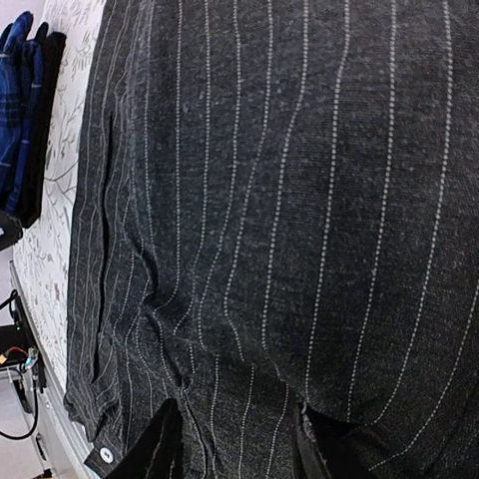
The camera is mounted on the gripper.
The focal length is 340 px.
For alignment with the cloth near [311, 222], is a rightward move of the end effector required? yes
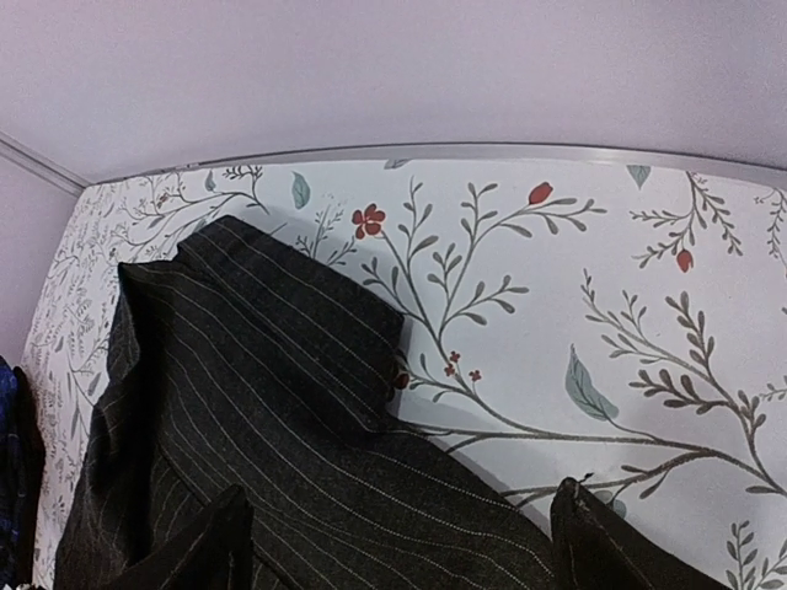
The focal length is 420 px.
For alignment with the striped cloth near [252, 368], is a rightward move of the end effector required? no
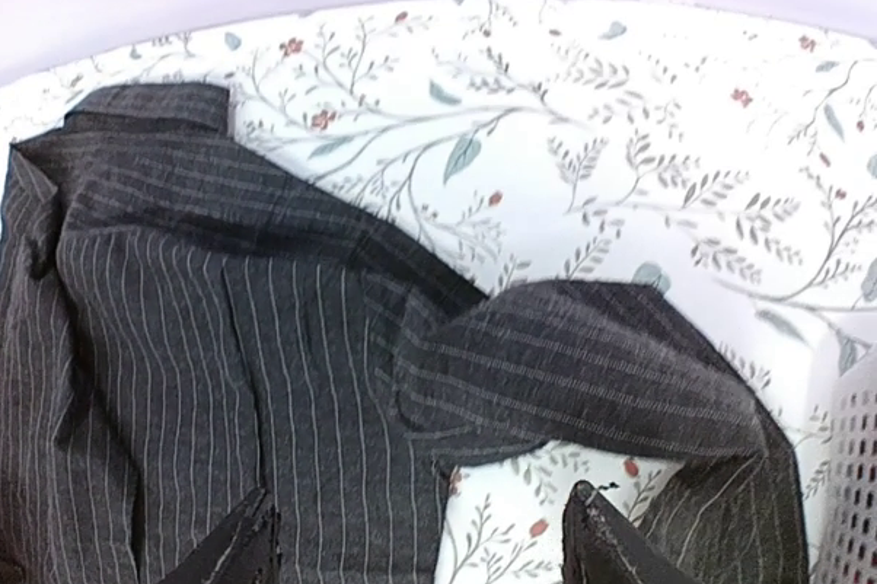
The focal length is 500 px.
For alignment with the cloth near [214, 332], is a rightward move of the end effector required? no
